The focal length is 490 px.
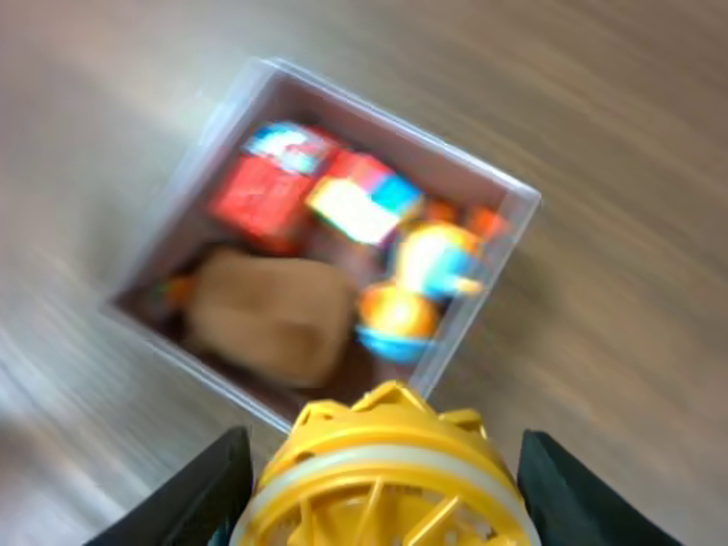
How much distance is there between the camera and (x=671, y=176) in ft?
1.230

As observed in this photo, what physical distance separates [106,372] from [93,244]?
0.330 feet

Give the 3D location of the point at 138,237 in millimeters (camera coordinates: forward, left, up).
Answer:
(395, 176, 28)

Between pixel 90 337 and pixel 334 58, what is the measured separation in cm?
29.5

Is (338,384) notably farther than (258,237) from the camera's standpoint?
Yes

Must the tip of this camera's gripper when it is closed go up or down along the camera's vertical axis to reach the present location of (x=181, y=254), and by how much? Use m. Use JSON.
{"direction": "up", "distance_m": 0.047}

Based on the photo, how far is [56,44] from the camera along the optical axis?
0.438 m

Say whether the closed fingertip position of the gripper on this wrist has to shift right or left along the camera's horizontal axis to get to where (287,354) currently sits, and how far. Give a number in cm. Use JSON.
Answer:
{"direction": "left", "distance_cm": 5.1}

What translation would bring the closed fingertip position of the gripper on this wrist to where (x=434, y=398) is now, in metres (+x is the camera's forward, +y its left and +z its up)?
(0.257, -0.046, -0.055)

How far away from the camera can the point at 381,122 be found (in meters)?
0.313

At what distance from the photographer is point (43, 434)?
369mm

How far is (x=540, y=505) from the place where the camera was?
0.266ft

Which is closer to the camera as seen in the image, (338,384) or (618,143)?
(338,384)

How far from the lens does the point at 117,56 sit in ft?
1.414

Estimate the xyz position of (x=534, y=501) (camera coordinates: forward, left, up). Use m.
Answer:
(0.085, -0.030, -0.040)

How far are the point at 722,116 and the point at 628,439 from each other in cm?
27.2

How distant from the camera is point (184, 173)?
0.404 metres

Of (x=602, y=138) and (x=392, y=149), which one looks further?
(x=602, y=138)

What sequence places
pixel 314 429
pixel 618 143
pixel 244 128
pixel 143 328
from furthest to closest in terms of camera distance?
pixel 618 143 > pixel 244 128 > pixel 143 328 > pixel 314 429

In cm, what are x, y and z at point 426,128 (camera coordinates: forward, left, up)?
(39.7, -5.1, 11.8)

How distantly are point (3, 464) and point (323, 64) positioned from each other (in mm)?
390

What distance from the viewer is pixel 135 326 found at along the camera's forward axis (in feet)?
0.999

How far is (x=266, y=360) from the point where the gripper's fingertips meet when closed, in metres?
0.214

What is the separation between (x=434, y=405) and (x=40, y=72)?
0.431 meters

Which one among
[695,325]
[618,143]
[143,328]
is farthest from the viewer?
[618,143]

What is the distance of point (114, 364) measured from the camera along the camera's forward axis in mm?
375

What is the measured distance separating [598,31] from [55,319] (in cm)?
49.8
